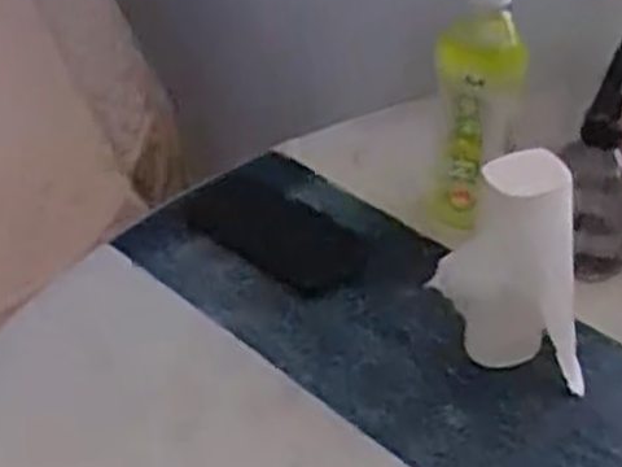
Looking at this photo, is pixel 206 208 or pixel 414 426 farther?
pixel 206 208

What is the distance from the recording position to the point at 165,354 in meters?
0.727

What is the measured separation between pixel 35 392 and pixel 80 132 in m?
0.739

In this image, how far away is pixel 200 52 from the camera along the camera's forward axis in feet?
4.525

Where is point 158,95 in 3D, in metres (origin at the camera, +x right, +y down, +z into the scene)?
(-0.222, -0.201, 1.396)

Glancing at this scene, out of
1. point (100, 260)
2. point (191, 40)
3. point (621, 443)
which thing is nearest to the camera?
point (621, 443)

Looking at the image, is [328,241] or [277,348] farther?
[328,241]

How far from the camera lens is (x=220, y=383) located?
70.5 cm

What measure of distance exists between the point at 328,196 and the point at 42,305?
272 millimetres

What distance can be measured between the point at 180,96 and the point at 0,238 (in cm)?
34.6

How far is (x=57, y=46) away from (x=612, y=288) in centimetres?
87.2

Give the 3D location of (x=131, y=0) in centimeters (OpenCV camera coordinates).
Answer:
(-24.0, -31.1, 128.5)

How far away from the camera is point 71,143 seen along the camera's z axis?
1.390 meters

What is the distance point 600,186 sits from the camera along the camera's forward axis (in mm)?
742

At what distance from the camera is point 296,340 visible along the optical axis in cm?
75.6

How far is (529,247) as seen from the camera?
0.617 meters

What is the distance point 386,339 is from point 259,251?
0.152m

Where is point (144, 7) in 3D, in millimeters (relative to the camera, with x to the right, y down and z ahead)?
(-226, -306, 1299)

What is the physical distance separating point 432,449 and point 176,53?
34.27 inches

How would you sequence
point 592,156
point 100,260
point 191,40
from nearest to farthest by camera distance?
point 592,156 < point 100,260 < point 191,40

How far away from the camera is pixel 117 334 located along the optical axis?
749mm

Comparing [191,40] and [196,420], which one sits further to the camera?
[191,40]

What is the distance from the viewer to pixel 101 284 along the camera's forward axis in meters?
0.807
